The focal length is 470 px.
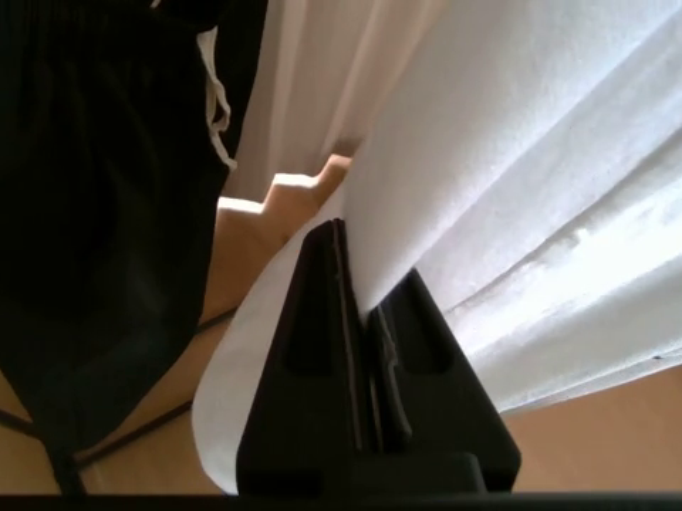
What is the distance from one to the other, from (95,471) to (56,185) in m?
1.069

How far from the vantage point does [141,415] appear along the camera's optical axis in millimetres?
1117

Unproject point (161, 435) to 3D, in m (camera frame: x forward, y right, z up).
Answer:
(1.124, -0.447, -0.447)

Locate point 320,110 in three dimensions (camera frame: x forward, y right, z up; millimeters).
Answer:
(1224, -55, 386)

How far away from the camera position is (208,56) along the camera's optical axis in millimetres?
365

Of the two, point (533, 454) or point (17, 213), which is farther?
point (533, 454)

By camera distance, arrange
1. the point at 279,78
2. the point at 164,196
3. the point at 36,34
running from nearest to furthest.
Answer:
the point at 36,34
the point at 164,196
the point at 279,78

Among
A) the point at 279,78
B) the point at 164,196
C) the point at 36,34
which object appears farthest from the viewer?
the point at 279,78

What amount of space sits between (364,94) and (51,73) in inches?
43.06

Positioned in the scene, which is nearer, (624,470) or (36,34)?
(36,34)

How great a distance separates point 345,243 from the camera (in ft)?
0.376

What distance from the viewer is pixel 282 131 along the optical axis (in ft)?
4.048

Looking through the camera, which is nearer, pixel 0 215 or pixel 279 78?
pixel 0 215

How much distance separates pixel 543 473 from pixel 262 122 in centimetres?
116.2

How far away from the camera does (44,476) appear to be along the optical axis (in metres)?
1.066

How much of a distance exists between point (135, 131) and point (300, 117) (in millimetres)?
958

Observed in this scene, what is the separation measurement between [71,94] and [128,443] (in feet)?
3.579

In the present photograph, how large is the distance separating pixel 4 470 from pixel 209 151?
3.569ft

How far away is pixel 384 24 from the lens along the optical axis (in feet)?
3.400

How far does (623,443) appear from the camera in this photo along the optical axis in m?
1.307

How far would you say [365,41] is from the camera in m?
1.063

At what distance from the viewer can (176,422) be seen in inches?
45.09

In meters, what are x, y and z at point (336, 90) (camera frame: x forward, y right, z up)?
(1.171, -0.013, 0.419)
